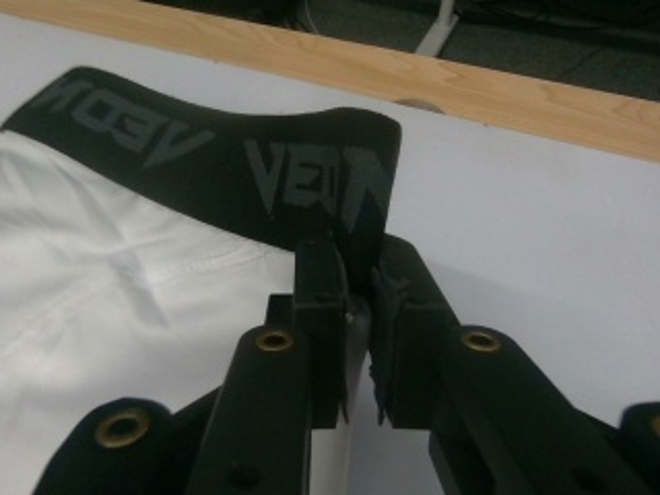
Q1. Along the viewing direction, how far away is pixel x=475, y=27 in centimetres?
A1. 154.9

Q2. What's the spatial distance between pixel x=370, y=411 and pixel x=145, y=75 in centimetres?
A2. 28.4

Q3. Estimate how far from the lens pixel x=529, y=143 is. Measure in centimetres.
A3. 27.9

